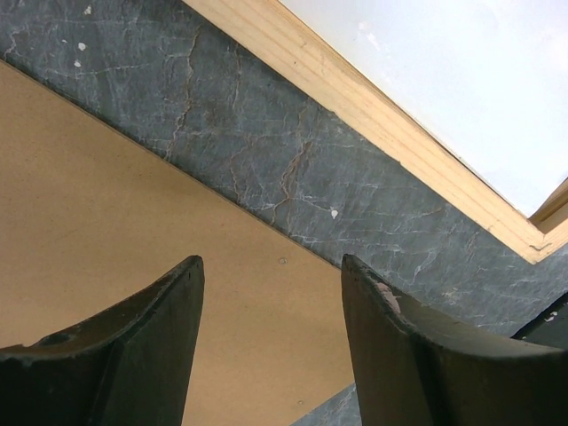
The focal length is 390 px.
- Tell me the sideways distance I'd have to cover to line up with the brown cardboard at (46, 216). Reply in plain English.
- About 4.4 inches to the left, I think.
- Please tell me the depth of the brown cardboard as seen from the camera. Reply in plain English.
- The camera is 7.5 inches from the brown cardboard.
